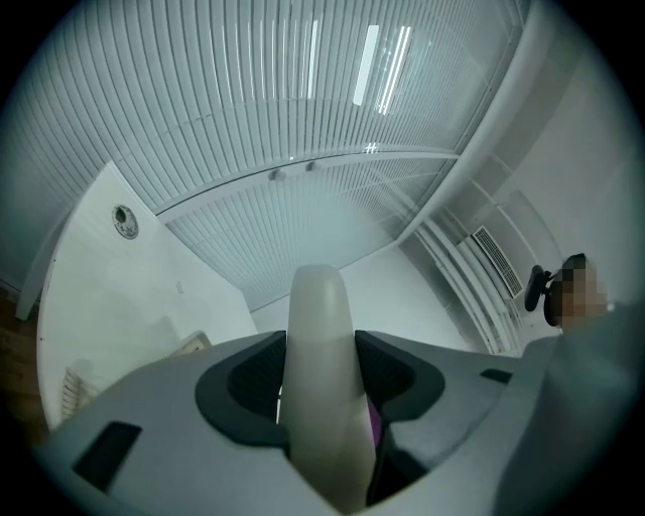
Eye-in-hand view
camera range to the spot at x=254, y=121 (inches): 9.5
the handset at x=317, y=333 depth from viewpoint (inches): 3.6
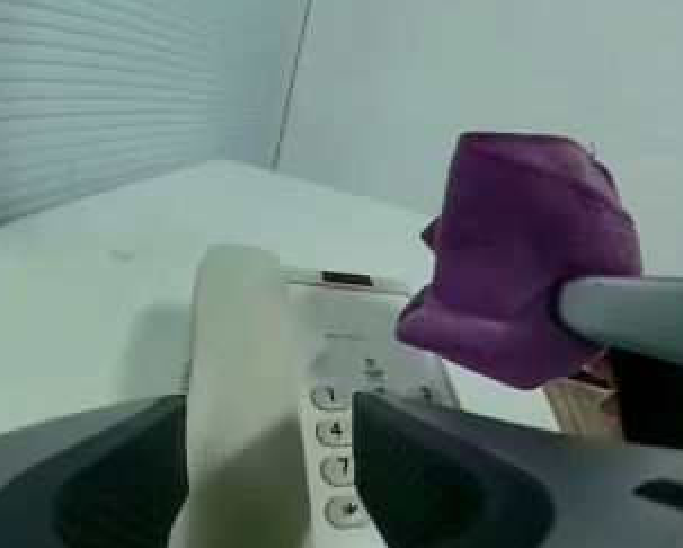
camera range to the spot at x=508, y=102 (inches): 42.1
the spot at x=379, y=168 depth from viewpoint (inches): 48.2
